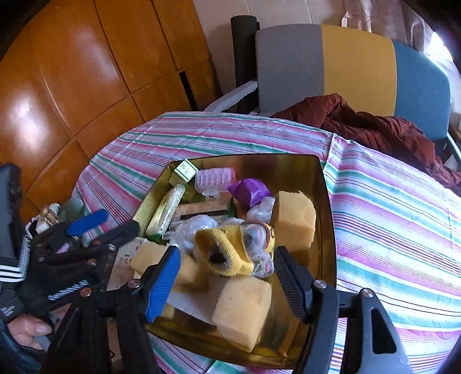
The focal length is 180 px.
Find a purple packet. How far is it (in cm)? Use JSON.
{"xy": [248, 191], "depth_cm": 25.5}
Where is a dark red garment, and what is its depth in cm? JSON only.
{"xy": [341, 122], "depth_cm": 42.2}
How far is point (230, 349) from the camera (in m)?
0.15
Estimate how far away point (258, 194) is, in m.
0.25
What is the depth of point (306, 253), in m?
0.18
